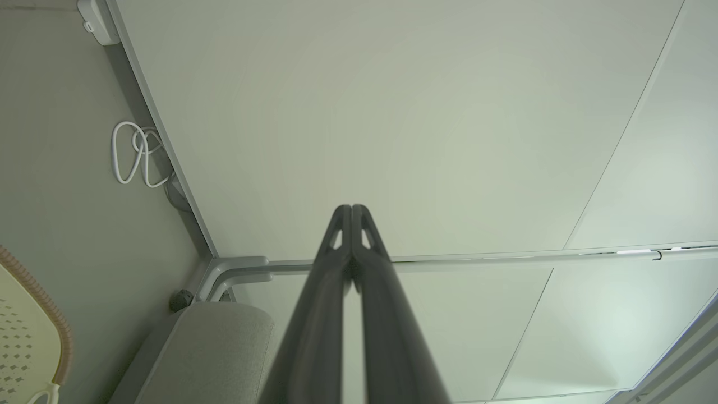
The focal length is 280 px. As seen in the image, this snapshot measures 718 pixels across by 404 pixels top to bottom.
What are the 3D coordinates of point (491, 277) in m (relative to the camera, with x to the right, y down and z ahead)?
(0.461, 0.293, 0.941)

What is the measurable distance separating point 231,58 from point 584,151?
3.002 feet

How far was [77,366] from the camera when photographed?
0.488m

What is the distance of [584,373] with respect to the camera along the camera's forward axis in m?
1.232

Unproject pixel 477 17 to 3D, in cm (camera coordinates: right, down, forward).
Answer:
(24.9, -36.7, 56.2)

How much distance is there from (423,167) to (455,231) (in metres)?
0.263

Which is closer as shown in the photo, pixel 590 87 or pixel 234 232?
pixel 590 87

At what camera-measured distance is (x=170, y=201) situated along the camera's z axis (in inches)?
31.85

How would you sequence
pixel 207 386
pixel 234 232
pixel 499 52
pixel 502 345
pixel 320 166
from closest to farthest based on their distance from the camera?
pixel 207 386 → pixel 499 52 → pixel 320 166 → pixel 234 232 → pixel 502 345

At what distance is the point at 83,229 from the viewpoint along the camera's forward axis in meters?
0.532

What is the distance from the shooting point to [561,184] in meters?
0.780

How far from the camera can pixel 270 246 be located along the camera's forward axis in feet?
2.953

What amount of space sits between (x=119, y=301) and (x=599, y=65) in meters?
1.233

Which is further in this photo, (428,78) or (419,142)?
(419,142)

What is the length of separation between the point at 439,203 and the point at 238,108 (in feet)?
1.971

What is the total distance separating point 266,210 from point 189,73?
0.398m

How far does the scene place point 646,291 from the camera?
36.85 inches

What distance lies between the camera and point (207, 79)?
2.020 ft

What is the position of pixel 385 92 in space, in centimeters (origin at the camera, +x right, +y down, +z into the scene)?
(6.3, -23.5, 64.3)

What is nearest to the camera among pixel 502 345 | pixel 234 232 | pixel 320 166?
pixel 320 166

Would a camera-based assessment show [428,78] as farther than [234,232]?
No

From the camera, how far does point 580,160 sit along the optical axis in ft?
2.415

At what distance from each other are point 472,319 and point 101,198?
121.3 centimetres
